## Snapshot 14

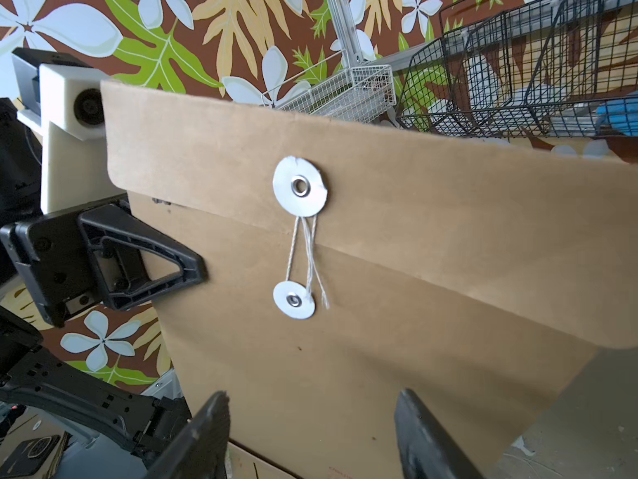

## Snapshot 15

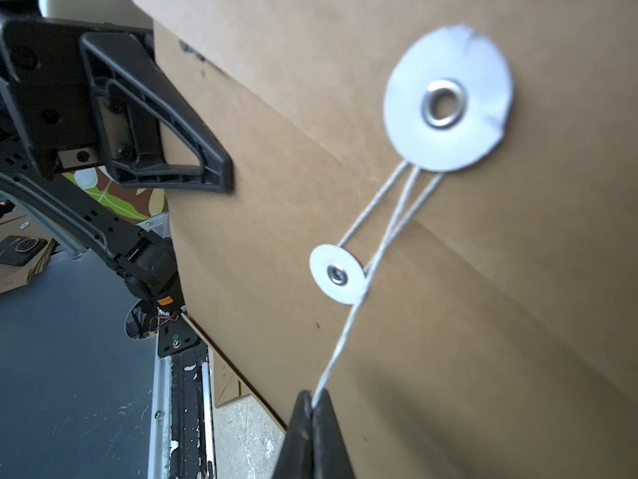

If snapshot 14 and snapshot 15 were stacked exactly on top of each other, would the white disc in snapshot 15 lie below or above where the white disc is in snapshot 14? above
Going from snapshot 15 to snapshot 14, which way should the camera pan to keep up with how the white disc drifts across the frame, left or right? left
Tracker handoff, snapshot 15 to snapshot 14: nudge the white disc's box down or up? down
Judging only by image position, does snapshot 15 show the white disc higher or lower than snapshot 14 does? higher
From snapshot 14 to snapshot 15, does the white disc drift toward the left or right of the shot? right
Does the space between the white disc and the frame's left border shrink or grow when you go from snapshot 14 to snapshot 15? grow
